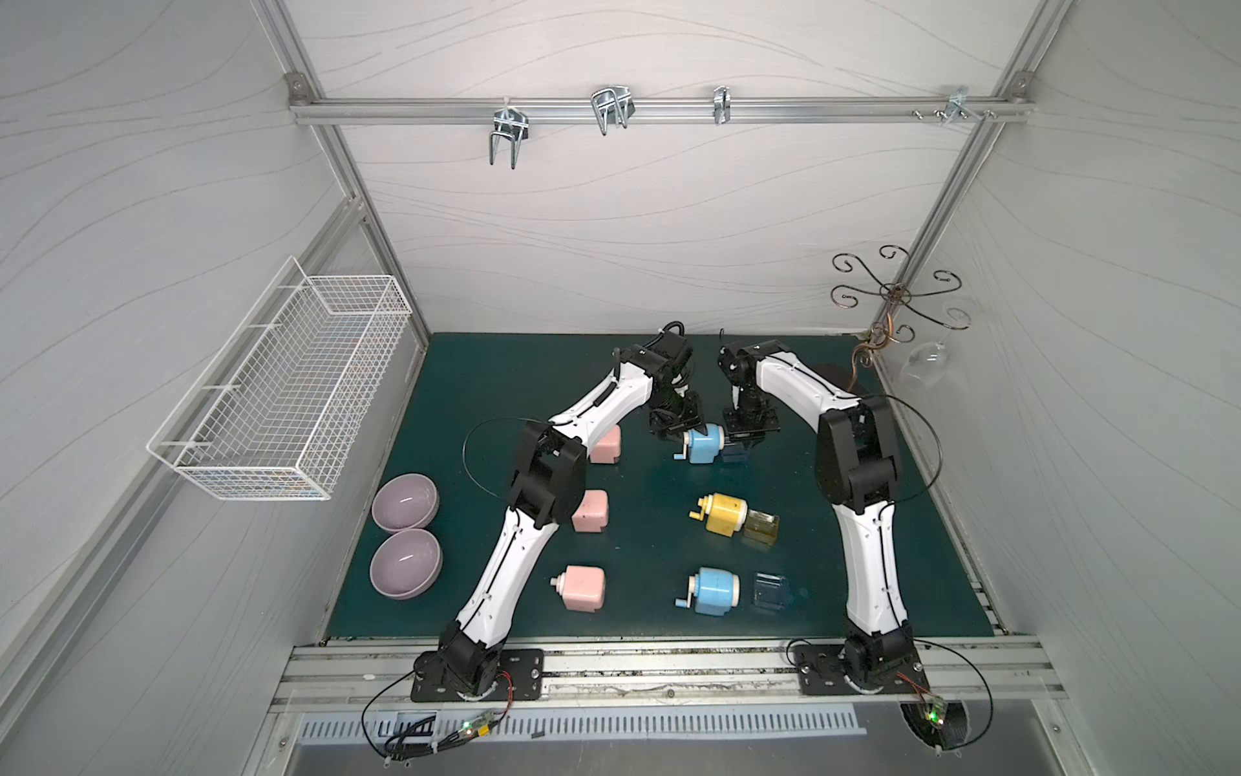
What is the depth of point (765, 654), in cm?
78.1
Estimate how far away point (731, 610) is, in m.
0.787
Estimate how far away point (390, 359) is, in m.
0.757
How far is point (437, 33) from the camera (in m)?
0.762
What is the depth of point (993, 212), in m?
0.878
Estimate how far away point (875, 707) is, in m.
0.725
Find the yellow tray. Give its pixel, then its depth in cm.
(761, 529), 90.7 cm
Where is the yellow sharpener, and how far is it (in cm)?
(724, 514), 85.1 cm
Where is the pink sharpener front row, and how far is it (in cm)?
(582, 588), 77.2 cm
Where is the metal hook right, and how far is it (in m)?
(957, 102), 0.779 m
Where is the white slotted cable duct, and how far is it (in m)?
(365, 729), 0.657 m
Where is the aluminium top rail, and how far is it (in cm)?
(1016, 109), 79.9 cm
